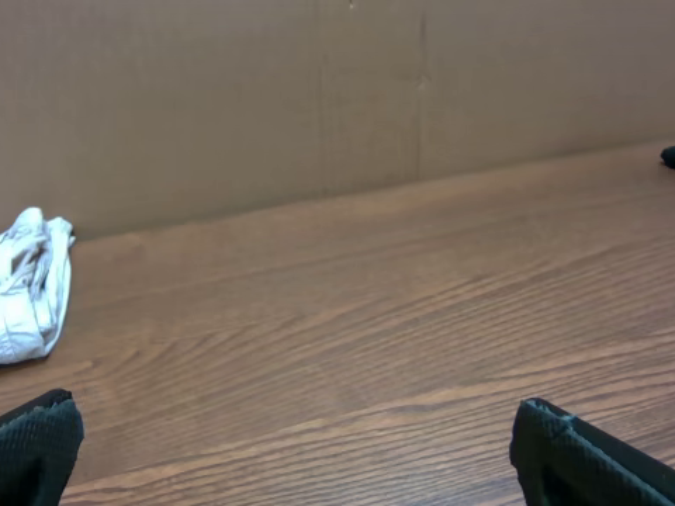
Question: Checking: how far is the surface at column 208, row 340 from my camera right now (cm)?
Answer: Around 38.2 cm.

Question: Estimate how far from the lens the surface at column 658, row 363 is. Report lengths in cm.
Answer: It's 34.7 cm away.

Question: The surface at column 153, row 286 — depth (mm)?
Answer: Looks like 460 mm.

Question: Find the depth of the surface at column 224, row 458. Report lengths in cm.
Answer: That's 28.1 cm.

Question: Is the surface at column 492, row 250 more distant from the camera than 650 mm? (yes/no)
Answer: No.

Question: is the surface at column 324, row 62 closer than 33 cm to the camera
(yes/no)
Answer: No.

